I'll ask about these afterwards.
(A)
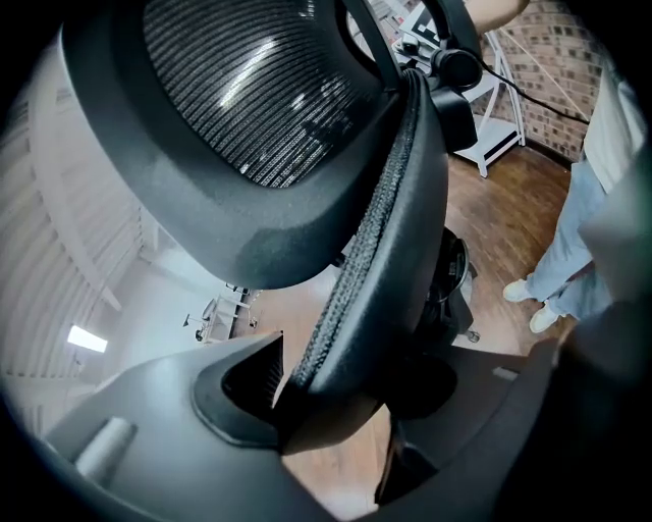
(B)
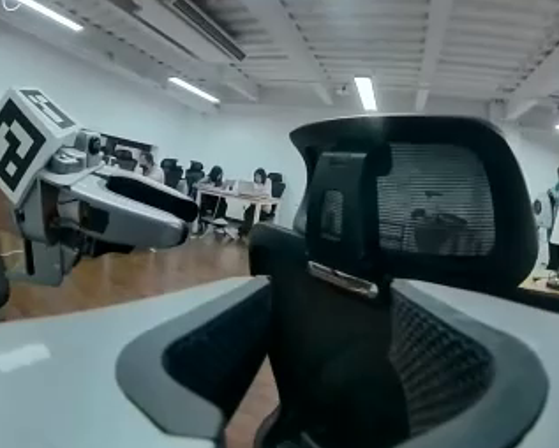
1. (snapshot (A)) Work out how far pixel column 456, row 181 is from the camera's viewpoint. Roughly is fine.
The image puts pixel column 456, row 181 at a depth of 103 centimetres.
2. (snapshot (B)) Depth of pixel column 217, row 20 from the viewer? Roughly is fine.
Pixel column 217, row 20 appears at a camera distance of 282 centimetres.
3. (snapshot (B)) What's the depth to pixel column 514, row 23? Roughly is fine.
Looking through the camera, pixel column 514, row 23 is about 152 centimetres away.
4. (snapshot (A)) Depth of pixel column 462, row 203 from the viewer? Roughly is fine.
Relative to the camera, pixel column 462, row 203 sits at a depth of 95 centimetres.
